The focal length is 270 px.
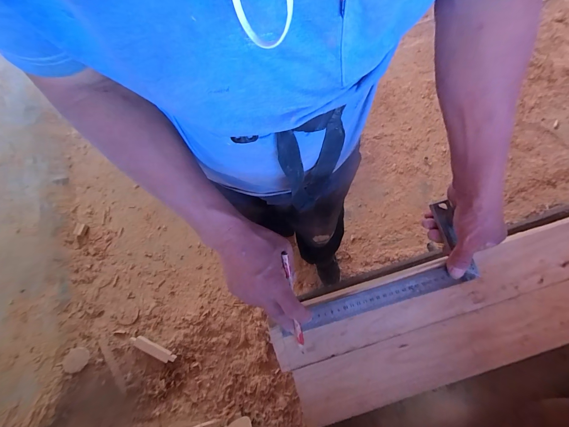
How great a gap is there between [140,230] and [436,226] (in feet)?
4.167

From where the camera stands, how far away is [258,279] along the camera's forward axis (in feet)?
1.087

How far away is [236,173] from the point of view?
1.270 ft

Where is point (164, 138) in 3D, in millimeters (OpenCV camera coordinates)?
(-138, -87, 315)

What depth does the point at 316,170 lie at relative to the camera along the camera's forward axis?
381 millimetres

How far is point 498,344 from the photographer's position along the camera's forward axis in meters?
0.384

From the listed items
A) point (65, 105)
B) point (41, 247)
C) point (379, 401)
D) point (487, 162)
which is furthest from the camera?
point (41, 247)

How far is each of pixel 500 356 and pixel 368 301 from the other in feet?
0.633

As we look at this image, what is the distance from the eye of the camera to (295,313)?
0.339 m

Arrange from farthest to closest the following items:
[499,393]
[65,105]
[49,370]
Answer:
[49,370], [499,393], [65,105]

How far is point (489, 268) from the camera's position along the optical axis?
15.92 inches

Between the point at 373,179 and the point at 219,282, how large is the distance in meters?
0.894

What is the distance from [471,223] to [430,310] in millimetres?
139

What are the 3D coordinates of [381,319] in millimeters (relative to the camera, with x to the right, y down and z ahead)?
(141, 153, 397)

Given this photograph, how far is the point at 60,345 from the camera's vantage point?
43.71 inches

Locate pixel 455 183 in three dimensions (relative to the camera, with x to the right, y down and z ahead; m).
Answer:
(0.236, -0.042, 0.378)

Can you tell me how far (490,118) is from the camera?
0.314 m

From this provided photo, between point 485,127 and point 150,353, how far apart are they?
1315 mm

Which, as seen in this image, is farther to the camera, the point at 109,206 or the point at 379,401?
the point at 109,206

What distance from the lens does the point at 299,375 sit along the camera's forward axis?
0.378 m

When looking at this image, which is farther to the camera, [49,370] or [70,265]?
[70,265]

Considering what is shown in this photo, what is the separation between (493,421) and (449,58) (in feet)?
1.751

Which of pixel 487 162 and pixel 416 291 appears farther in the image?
pixel 416 291
